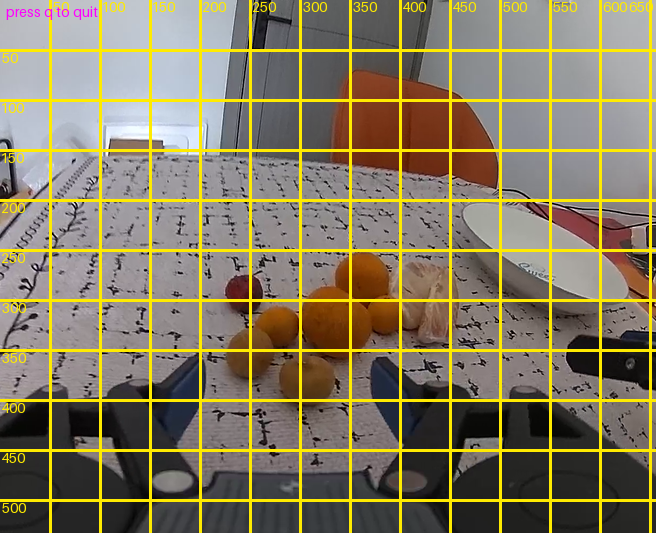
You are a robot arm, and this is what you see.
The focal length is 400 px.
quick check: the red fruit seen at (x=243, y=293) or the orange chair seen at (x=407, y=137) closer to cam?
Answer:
The red fruit.
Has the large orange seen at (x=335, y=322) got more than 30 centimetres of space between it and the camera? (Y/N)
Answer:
N.
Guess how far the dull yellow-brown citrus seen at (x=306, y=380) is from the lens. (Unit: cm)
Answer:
Roughly 19.3 centimetres.
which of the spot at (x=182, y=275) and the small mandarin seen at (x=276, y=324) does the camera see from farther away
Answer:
The spot at (x=182, y=275).
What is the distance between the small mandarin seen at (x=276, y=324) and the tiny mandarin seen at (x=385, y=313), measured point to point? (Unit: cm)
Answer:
Roughly 7.4 centimetres.
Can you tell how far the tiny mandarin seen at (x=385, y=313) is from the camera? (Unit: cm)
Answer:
Roughly 25.8 centimetres.
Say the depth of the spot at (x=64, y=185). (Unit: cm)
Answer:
Roughly 37.6 centimetres.
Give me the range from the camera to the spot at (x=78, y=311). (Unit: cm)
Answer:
Roughly 21.6 centimetres.
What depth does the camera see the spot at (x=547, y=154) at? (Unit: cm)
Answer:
Roughly 108.9 centimetres.
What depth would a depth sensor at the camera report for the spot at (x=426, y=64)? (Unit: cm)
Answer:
Roughly 169.0 centimetres.
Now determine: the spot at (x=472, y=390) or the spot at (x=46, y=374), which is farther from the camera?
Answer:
The spot at (x=472, y=390).
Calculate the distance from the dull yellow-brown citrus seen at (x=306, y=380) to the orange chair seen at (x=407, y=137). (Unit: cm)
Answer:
Roughly 83.1 centimetres.
